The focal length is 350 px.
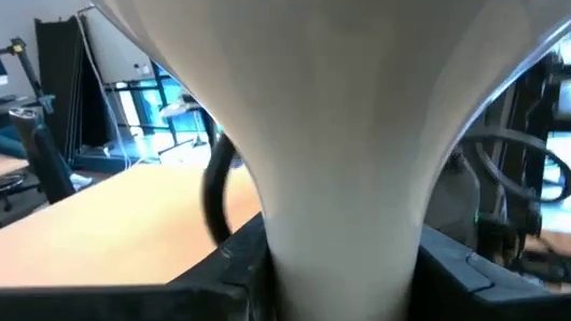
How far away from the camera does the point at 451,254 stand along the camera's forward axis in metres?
0.074

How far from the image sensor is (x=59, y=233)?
0.920 metres

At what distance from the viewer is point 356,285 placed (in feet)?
0.235

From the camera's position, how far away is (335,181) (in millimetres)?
61

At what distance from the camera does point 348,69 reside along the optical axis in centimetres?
4.9

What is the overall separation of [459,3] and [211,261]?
63 millimetres

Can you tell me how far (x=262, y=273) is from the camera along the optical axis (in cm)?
7.6

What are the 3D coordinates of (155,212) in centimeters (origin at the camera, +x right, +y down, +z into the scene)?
(-34.2, 13.8, 92.6)

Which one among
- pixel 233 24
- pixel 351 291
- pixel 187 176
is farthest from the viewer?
pixel 187 176

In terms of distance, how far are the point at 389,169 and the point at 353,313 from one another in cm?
3.5

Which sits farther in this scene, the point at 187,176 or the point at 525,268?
the point at 187,176

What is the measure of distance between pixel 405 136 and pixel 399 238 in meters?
0.024

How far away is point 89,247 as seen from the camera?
81.3cm

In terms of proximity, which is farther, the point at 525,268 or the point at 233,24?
the point at 525,268

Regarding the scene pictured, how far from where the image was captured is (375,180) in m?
0.061

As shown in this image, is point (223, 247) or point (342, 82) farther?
point (223, 247)

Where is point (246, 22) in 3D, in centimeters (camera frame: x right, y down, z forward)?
(-0.5, -1.9, 4.8)

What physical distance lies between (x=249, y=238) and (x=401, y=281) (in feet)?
0.119

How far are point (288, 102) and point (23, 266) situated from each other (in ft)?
3.183

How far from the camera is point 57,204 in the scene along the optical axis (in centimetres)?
112.5

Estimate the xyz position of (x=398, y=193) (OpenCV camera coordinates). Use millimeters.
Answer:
(21, 6, 63)

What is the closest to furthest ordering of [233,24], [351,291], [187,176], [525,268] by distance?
[233,24]
[351,291]
[525,268]
[187,176]

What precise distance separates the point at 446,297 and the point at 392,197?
0.026 m
